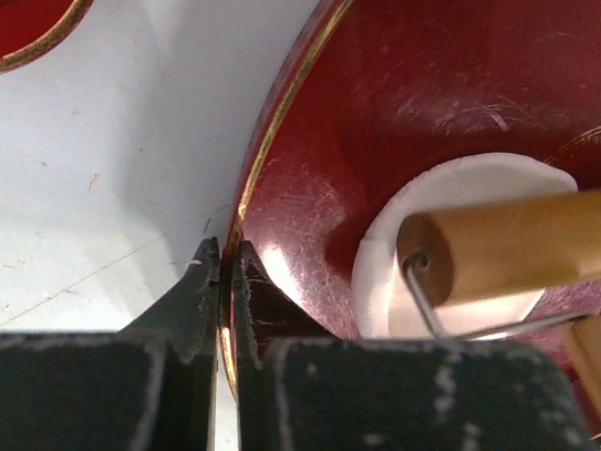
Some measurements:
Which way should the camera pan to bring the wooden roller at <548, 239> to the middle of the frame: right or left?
Right
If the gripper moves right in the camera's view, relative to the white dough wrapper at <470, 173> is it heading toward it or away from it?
Toward it
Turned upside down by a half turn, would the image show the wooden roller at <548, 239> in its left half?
Yes
